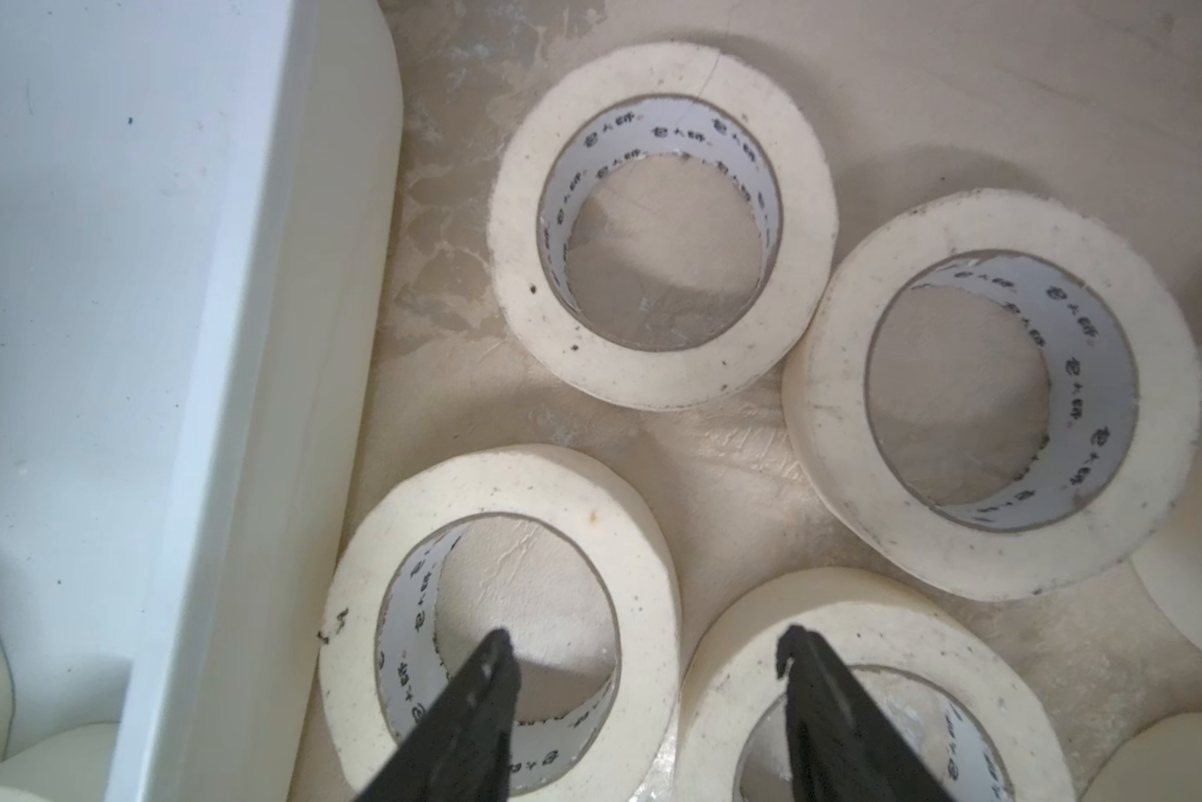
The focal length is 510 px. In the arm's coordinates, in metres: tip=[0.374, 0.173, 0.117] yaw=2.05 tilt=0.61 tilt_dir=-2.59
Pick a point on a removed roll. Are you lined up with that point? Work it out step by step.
Removed roll: pixel (999, 245)
Spot straight below the gripper: (665, 579)
Gap right in the picture ~ 0.103 m
Gap up in the picture ~ 0.097 m
Picture right, in the arm's axes = (cos(yaw), sin(yaw)) = (cos(2.05), sin(2.05)) = (-0.461, 0.887)
Picture up, in the arm's axes = (-sin(yaw), cos(yaw)) = (-0.887, -0.461)
Move = gap right * picture right + gap up * picture up = 0.103 * (-0.461, 0.887) + 0.097 * (-0.887, -0.461) = (-0.134, 0.047) m
Goal = tip + move = (0.374, 0.173) + (-0.134, 0.047) = (0.240, 0.220) m
Length of the move = sqrt((-0.134)**2 + 0.047**2) = 0.142 m
Lined up (within 0.02 m)? 0.142 >= 0.02, so no
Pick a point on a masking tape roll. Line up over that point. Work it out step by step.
Masking tape roll: pixel (658, 99)
Spot straight below the gripper: (665, 579)
Gap right in the picture ~ -0.003 m
Gap up in the picture ~ 0.146 m
Picture right, in the arm's axes = (cos(yaw), sin(yaw)) = (cos(2.05), sin(2.05)) = (-0.461, 0.887)
Picture up, in the arm's axes = (-sin(yaw), cos(yaw)) = (-0.887, -0.461)
Move = gap right * picture right + gap up * picture up = -0.003 * (-0.461, 0.887) + 0.146 * (-0.887, -0.461) = (-0.128, -0.070) m
Goal = tip + move = (0.374, 0.173) + (-0.128, -0.070) = (0.246, 0.103) m
Length of the move = sqrt((-0.128)**2 + (-0.070)**2) = 0.146 m
Already lined up (within 0.02 m)? 0.146 >= 0.02, so no
